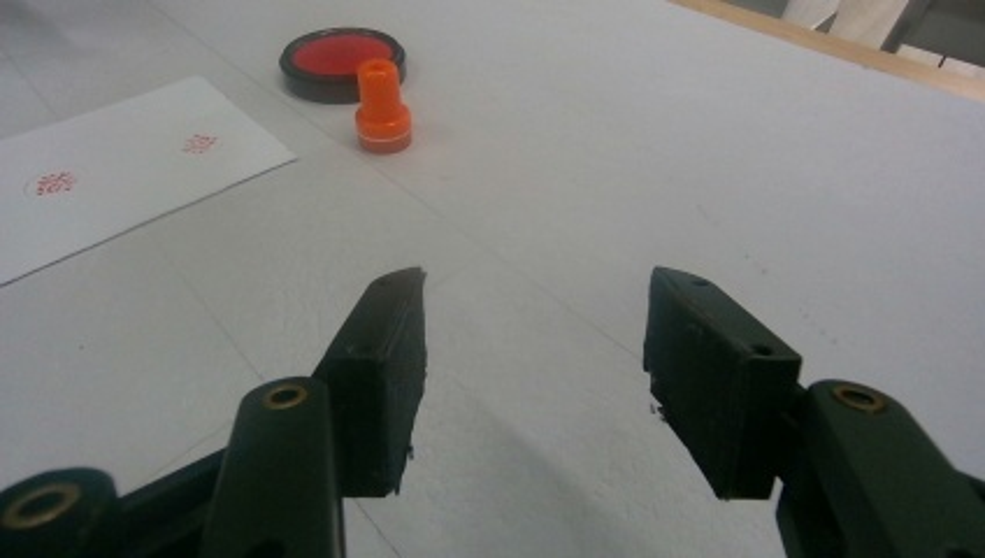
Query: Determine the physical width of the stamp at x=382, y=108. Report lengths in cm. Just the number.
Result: 2.1
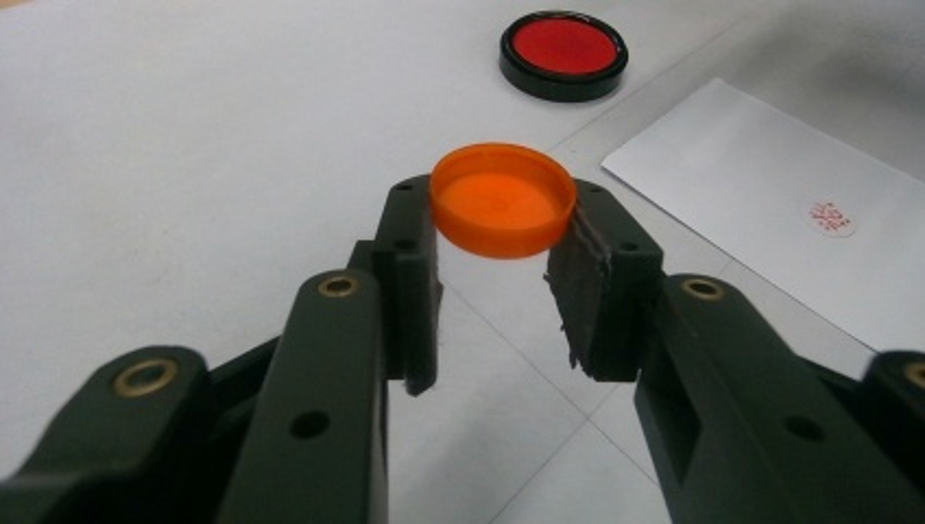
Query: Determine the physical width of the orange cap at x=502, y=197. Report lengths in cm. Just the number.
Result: 3.2
